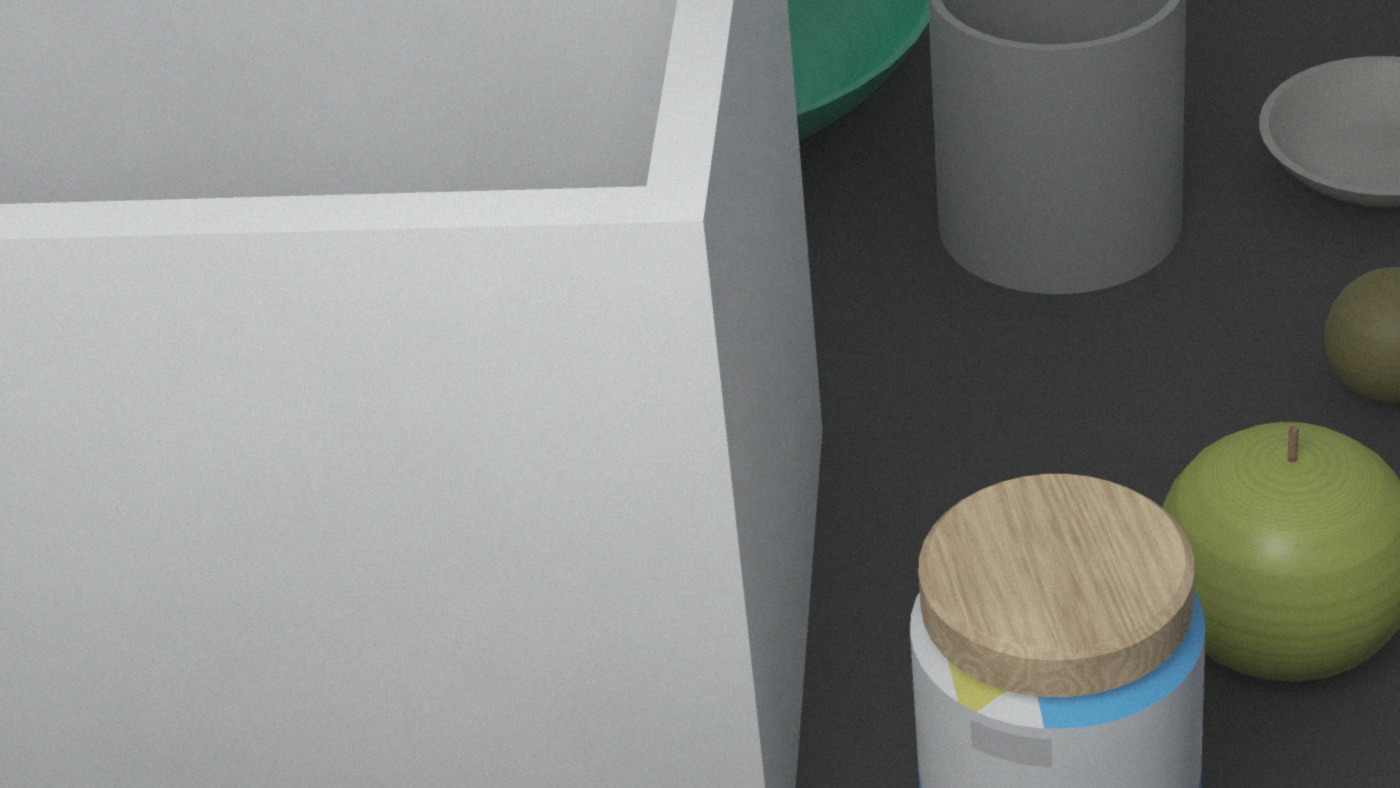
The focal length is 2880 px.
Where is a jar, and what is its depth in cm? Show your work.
Pixel: (1058, 641)
Edges: (910, 631), (1204, 631)
Apparent size = 1204 - 910 = 294 px
Actual size ~ 6.5 cm
Distance = focal length * actual size / apparent size = 2880 * 6.5 / 294 = 63.7 cm
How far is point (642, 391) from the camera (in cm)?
59.4
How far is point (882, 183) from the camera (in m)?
0.954
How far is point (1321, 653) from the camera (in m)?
0.728
